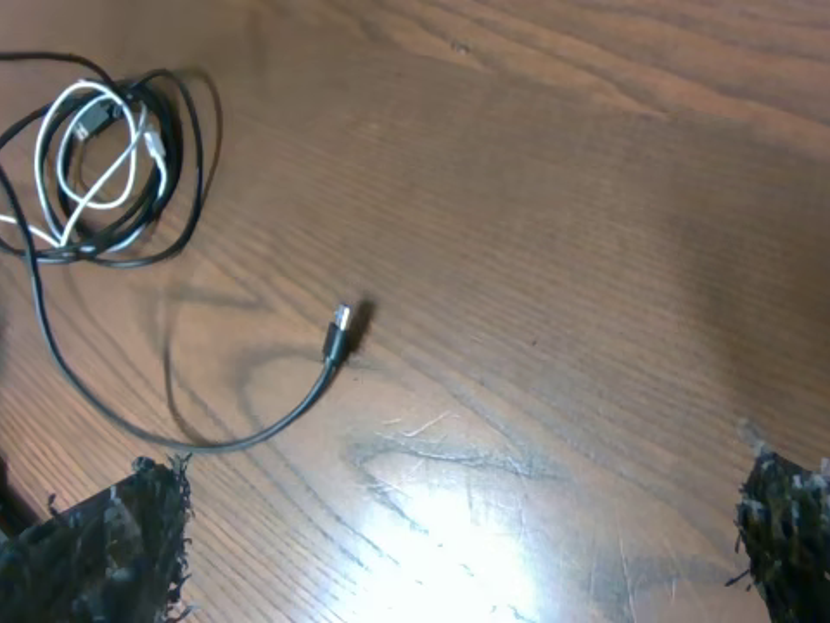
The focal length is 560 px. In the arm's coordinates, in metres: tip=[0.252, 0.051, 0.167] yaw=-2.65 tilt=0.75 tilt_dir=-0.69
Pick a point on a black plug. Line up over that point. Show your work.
Black plug: at (341, 321)
Where the gripper would land: (583, 478)
Error right in the image ≈ -0.131 m
Error up in the image ≈ 0.082 m
Image right, in the arm's axes = (cos(yaw), sin(yaw)) = (cos(-2.65), sin(-2.65)) = (-0.882, -0.472)
Image up, in the arm's axes = (-sin(yaw), cos(yaw)) = (0.472, -0.882)
Move = error right × image right + error up × image up = -0.131 × (-0.882, -0.472) + 0.082 × (0.472, -0.882) = (0.154, -0.010) m
New position = tip + move = (0.252, 0.051) + (0.154, -0.010) = (0.406, 0.041) m
Distance to move = √(0.154² + (-0.010)²) = 0.154 m
Lined up before moving (within 0.02 m)? 0.154 ≥ 0.02, so no
